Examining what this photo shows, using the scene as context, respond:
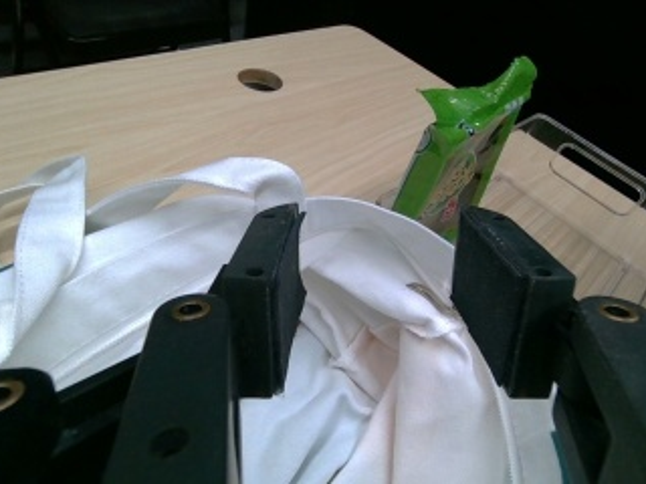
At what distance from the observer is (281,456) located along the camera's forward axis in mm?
206

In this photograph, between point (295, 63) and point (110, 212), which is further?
point (295, 63)

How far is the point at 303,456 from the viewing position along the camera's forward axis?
0.686 ft

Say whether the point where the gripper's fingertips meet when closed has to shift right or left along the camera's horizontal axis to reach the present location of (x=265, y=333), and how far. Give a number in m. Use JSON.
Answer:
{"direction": "left", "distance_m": 0.027}

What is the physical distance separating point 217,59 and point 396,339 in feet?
1.299

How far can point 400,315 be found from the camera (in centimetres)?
22.2

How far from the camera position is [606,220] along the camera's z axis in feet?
1.448

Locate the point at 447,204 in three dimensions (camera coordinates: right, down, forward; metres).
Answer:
(0.087, -0.026, 0.302)

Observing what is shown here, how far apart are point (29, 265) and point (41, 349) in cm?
3.2

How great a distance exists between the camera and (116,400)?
0.072 metres

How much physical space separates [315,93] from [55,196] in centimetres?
33.6

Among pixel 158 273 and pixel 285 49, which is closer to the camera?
pixel 158 273

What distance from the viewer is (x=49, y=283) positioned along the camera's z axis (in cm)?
16.9

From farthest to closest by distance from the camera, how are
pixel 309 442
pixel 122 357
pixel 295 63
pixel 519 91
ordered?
pixel 295 63 → pixel 519 91 → pixel 309 442 → pixel 122 357

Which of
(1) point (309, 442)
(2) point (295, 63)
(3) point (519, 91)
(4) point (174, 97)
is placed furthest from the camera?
(2) point (295, 63)

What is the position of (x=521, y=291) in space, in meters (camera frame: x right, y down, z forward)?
(0.037, 0.009, 0.079)

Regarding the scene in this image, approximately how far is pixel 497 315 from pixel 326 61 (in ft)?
1.729

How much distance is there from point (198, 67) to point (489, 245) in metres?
0.458

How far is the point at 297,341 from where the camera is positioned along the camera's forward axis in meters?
0.259

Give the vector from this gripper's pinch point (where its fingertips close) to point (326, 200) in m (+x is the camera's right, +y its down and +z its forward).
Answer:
(-0.015, -0.027, 0.097)

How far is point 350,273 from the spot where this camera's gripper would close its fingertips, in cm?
12.2

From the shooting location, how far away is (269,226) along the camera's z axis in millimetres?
99

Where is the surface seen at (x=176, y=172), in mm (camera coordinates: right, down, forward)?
(-116, -56, 358)

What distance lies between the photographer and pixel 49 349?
174 millimetres

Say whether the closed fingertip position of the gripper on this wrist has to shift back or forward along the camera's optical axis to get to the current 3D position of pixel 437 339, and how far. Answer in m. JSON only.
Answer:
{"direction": "forward", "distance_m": 0.104}

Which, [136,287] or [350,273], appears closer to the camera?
[136,287]

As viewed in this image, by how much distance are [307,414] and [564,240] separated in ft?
1.025
